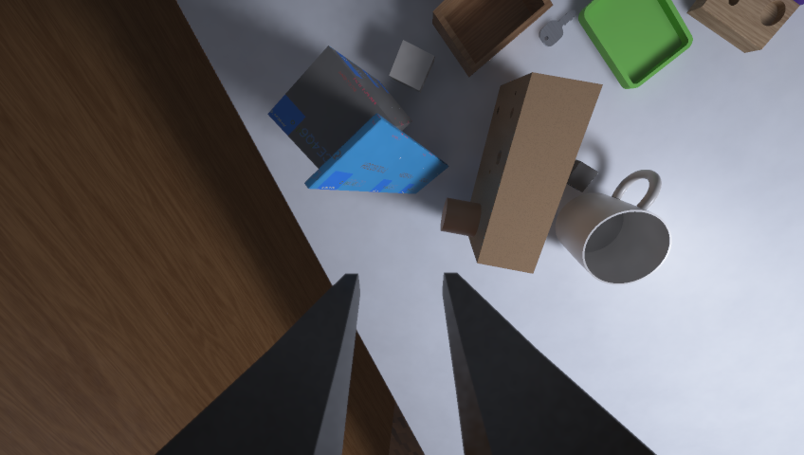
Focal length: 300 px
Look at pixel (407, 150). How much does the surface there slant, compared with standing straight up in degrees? Roughly 19 deg
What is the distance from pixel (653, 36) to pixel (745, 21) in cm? Roughly 7 centimetres
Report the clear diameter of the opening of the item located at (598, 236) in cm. Roughly 8 centimetres
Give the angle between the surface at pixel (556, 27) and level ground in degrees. Roughly 2 deg
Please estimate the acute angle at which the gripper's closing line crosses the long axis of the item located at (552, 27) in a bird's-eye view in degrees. Roughly 43 deg
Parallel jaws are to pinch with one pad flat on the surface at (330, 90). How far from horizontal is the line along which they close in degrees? Roughly 90 deg
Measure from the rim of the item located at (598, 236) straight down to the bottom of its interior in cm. Roughly 7 centimetres
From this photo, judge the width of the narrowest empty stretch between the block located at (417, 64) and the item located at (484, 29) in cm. Roughly 2 centimetres
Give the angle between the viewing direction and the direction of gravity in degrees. Roughly 21 deg
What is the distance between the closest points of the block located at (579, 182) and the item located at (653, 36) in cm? Roughly 9 centimetres
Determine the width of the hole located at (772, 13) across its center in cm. Roughly 2 centimetres
